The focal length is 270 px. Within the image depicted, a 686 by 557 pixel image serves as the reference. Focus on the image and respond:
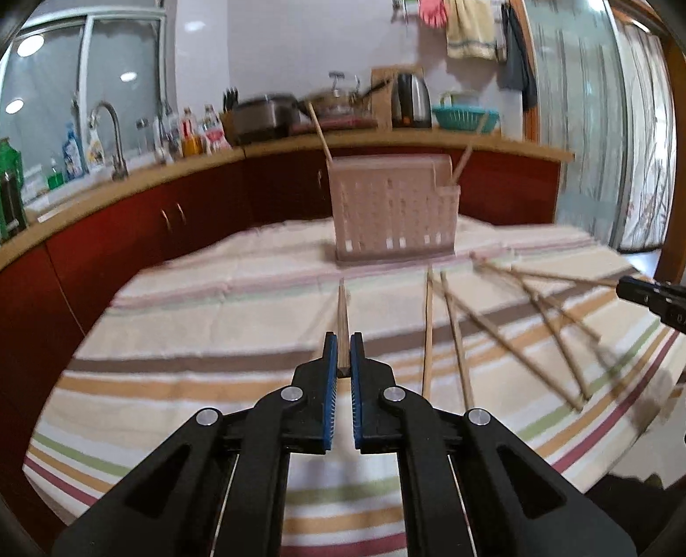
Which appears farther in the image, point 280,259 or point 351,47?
point 351,47

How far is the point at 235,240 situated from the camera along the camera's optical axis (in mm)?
565

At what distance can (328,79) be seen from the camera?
114.8cm

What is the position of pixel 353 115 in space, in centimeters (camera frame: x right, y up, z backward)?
(4.0, 63.7, -92.9)

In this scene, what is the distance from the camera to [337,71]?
1.109 meters

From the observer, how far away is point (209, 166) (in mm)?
771

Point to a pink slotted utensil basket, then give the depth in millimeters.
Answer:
(395, 207), 344 millimeters

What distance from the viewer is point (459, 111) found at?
0.805 metres

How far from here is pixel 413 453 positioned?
0.169 feet

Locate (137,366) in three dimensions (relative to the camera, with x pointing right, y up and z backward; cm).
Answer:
(-23.1, -9.9, -22.8)

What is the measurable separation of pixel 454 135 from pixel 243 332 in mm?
710

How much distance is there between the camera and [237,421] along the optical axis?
0.219ft

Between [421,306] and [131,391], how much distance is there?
331 millimetres

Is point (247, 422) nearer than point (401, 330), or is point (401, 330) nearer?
point (247, 422)

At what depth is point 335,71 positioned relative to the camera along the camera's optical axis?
3.645 feet

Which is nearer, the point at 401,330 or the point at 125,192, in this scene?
the point at 401,330

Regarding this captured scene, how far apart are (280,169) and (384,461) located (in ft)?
3.109

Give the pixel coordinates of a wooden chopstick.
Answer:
[342,316]

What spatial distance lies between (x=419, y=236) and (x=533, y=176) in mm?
547
